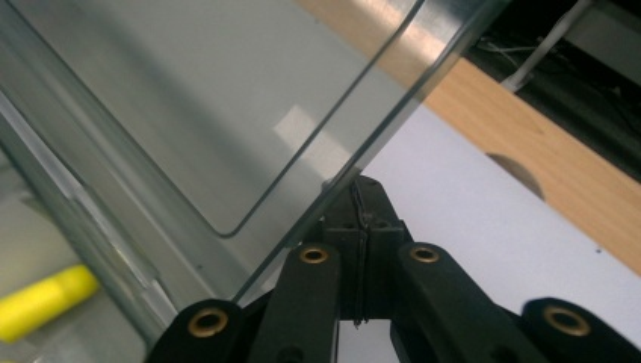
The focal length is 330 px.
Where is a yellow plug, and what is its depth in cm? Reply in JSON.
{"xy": [50, 297], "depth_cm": 9.4}
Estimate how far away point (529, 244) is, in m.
0.153
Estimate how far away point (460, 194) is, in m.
0.161
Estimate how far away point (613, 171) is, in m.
0.222
